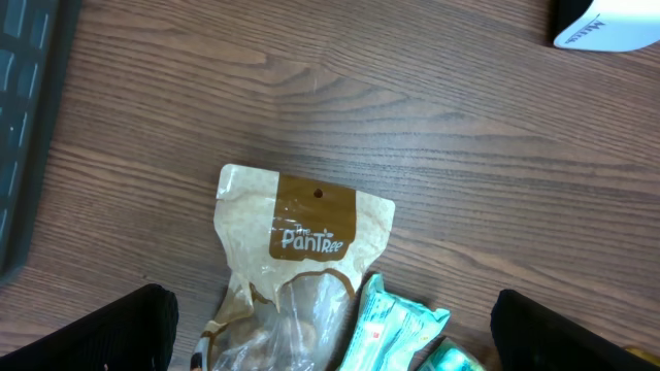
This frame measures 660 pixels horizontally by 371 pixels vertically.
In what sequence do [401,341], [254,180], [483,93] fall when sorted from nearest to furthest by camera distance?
[254,180]
[401,341]
[483,93]

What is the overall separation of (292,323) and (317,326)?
2.3 cm

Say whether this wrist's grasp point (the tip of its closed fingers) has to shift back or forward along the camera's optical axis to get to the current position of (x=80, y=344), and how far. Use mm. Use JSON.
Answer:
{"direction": "back", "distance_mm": 32}

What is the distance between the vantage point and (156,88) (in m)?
0.291

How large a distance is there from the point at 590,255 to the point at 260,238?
31.3cm

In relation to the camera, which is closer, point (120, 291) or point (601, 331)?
point (120, 291)

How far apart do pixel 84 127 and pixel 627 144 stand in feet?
1.646

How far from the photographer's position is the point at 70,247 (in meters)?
0.293

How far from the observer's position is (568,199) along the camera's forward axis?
31.7 centimetres

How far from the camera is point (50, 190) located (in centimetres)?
29.0

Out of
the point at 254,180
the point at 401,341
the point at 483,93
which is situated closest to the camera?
the point at 254,180

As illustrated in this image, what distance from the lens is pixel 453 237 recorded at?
12.30 inches

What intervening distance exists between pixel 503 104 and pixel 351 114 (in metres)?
0.144

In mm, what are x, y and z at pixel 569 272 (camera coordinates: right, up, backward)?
(231, -83, -320)

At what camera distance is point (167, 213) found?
0.296 m

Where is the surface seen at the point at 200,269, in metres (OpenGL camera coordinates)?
(-0.117, -0.074, -0.300)

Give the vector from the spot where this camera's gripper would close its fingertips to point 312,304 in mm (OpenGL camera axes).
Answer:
(-14, -62, -177)

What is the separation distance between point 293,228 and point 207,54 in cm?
17.3

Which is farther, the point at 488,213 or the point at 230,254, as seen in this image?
the point at 488,213

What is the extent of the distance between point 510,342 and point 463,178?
0.242 m

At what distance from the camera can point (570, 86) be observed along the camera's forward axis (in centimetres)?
31.3

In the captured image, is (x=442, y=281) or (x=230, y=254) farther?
(x=442, y=281)

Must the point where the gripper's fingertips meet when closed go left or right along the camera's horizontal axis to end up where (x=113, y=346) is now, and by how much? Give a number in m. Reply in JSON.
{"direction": "left", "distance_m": 0.047}

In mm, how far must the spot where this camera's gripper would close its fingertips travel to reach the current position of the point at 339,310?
206

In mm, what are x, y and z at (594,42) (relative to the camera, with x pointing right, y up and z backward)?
(236, 129, -297)

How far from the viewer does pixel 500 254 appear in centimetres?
31.6

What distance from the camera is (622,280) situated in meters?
0.324
